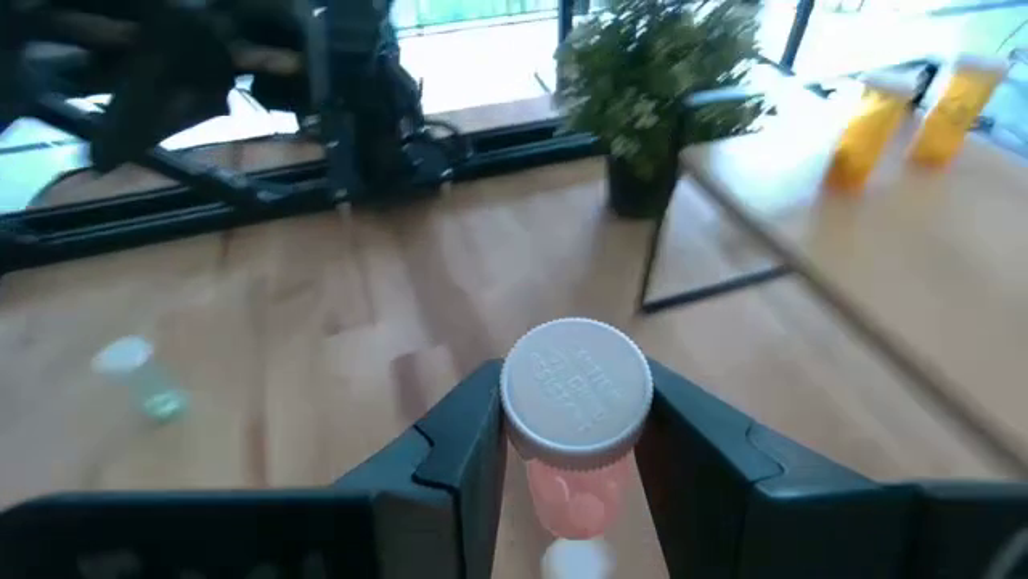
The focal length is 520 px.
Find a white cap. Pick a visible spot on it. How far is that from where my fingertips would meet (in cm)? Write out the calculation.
Where the fingertips would meet: at (574, 379), depth ≈ 10.9 cm
White cap: at (575, 380), depth ≈ 9.0 cm
Ahead = object depth − fingertip depth = 9.0 − 10.9 = -1.9 cm
Right of the fingertips ≈ -0.2 cm
Down from the fingertips ≈ -0.3 cm
Distance = √(ahead² + right² + down²) = √((-1.9)² + (-0.2)² + (-0.3)²) = 1.9 cm
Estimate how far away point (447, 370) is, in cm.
39.0
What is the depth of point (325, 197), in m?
0.531
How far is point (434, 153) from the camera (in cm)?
55.8
